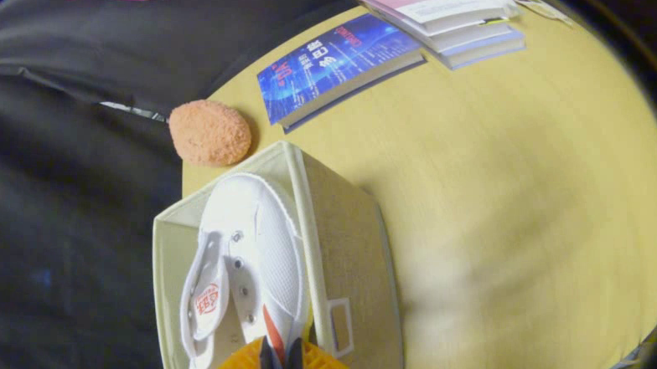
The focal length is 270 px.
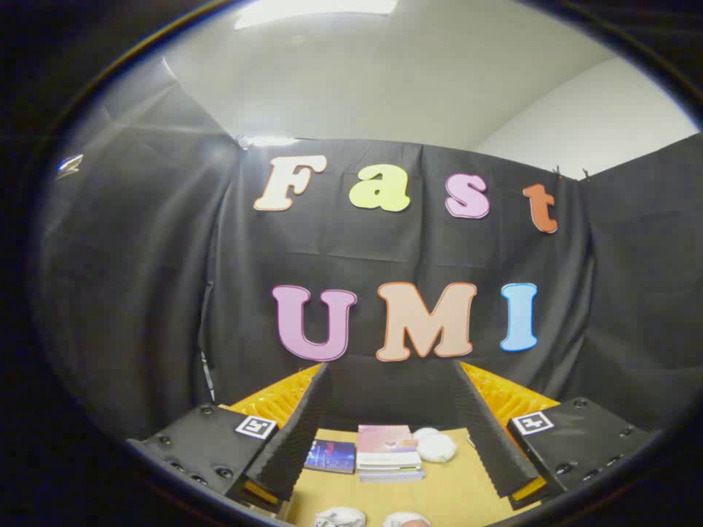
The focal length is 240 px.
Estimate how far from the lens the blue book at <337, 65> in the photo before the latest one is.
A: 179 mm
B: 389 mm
B
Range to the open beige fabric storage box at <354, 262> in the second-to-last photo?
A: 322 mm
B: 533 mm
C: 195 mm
C
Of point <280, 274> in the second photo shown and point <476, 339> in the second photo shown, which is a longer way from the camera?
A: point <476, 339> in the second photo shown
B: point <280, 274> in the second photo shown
B
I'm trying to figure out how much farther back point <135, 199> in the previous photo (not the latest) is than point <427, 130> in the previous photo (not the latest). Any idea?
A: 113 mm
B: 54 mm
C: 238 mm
C
